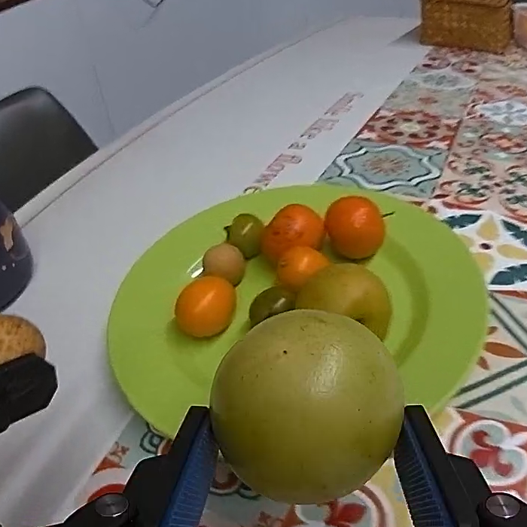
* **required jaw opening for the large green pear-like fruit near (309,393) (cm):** 4.7
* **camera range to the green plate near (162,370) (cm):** 23.7
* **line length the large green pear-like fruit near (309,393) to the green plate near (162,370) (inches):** 6.3
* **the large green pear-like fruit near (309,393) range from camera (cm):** 9.8
